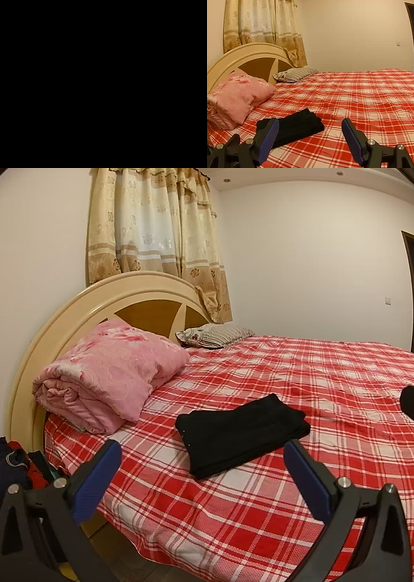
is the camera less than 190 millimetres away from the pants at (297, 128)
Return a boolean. False
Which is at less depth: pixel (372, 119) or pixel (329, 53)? It's pixel (372, 119).
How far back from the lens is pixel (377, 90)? I'd say 703 millimetres.
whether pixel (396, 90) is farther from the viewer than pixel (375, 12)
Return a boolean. False
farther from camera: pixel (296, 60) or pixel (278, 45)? Pixel (296, 60) sits farther back.
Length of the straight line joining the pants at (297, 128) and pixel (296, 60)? ~1459 millimetres
